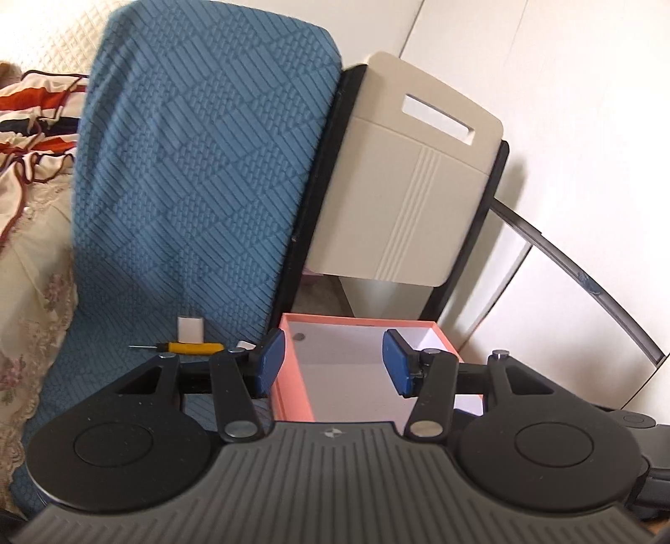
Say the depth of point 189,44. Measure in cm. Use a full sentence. Point 189,44 is at a depth of 30.8 centimeters.
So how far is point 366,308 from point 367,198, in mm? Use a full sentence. Between point 366,308 and point 367,198, the distance is 773 millimeters.
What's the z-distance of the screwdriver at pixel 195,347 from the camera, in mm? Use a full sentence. The camera sees the screwdriver at pixel 195,347 at a depth of 484 millimeters.
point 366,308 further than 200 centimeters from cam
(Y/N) N
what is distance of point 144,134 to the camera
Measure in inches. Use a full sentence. Point 144,134 appears at a camera distance of 13.7 inches.
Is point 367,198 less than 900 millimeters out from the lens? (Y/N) Y
